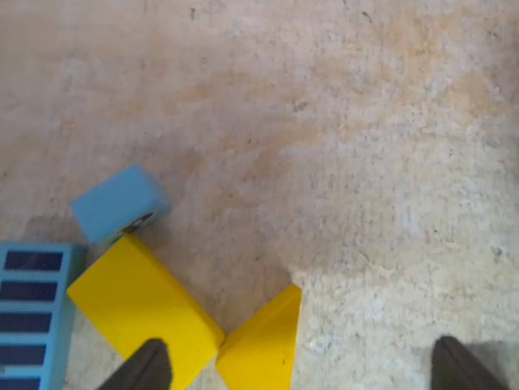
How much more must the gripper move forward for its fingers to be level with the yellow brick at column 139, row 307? ~4.0 cm
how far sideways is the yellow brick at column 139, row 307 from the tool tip left by 6.5 cm
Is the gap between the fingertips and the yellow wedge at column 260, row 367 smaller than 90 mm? yes
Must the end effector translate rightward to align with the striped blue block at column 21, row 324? no
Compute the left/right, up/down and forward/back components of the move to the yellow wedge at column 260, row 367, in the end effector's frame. left by 1.5 cm; down by 4.1 cm; forward by 2.4 cm
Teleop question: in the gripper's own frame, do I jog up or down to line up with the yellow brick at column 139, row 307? down
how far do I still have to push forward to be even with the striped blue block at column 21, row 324 ~3.3 cm
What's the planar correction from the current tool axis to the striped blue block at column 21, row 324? left by 10.9 cm; down by 2.9 cm
